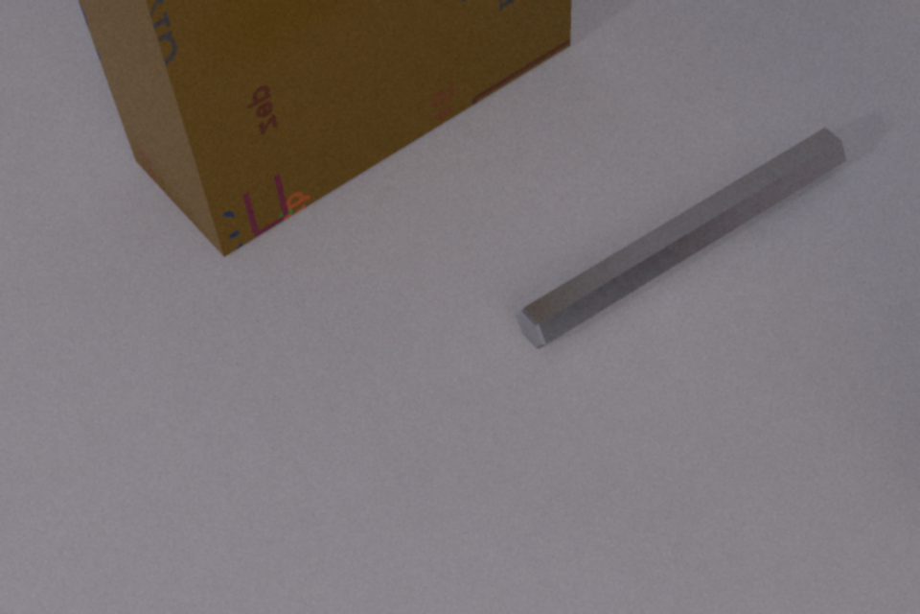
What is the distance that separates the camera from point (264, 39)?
0.238m

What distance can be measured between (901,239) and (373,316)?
0.108 metres

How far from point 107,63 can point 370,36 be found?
0.173ft

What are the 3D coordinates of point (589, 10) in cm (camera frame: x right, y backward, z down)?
(3.1, -31.0, -7.1)

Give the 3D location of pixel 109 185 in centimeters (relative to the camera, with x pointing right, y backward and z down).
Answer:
(-7.6, -28.3, -2.6)

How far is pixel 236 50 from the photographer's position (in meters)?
0.235

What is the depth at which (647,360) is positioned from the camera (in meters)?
0.249

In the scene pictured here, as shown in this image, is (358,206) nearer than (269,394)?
No

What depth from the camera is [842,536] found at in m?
0.225

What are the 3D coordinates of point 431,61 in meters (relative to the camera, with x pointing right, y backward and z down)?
(-0.006, -0.273, -0.051)

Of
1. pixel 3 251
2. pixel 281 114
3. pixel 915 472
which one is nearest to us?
pixel 915 472

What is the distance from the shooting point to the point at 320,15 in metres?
0.243

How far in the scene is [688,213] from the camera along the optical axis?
0.851ft

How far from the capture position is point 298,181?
26.9 cm

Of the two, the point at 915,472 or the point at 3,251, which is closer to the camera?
the point at 915,472

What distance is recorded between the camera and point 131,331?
0.259m

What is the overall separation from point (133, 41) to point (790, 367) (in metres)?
0.135

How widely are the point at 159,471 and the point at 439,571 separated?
56 millimetres

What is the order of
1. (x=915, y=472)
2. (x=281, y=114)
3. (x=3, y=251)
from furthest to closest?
1. (x=3, y=251)
2. (x=281, y=114)
3. (x=915, y=472)

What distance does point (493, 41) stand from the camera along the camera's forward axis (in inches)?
11.09

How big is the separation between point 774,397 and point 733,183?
47mm

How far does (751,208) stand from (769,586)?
8.0 centimetres

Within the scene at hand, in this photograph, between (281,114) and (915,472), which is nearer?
(915,472)
